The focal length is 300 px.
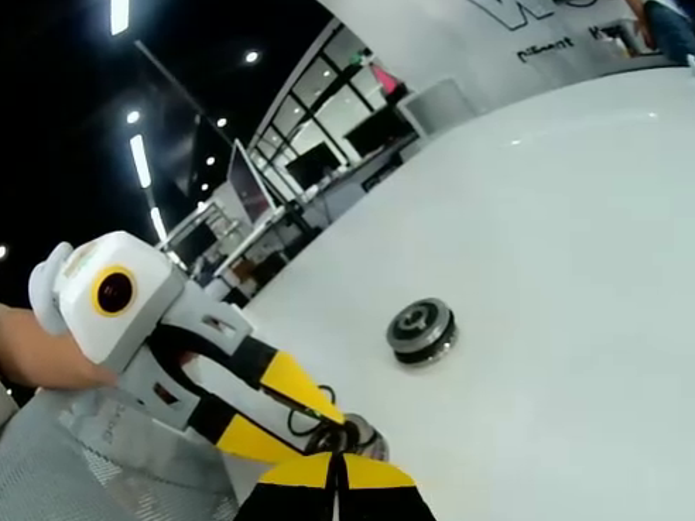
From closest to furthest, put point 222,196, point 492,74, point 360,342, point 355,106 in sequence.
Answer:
point 360,342
point 492,74
point 355,106
point 222,196

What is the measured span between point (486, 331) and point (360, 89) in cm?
375.3

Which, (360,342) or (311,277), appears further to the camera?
(311,277)

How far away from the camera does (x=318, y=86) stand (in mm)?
3499

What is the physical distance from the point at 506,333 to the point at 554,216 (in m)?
0.13

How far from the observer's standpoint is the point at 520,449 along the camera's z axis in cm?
8.7

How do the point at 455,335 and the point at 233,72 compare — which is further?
the point at 233,72

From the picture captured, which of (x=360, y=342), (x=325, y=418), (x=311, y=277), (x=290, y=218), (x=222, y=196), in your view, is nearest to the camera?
(x=325, y=418)

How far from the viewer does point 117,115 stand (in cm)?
182.7

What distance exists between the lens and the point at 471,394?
12.8cm

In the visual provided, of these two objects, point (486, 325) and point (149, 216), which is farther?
point (149, 216)

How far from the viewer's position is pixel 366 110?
3393 mm

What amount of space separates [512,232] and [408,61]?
2.48m

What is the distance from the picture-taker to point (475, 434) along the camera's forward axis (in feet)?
0.35

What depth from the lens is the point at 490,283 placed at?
191 mm

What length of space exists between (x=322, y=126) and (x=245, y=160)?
3.52 metres

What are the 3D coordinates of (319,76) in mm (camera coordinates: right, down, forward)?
(-324, -2424, 3365)

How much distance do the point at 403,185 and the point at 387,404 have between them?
1.851ft

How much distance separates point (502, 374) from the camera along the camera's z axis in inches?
4.92

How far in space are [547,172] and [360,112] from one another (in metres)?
3.64

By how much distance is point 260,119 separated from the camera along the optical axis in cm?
406.2

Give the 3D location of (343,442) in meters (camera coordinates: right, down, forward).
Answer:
(-0.001, 0.084, 0.120)

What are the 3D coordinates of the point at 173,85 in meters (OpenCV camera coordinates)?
(-0.401, -0.440, 0.536)
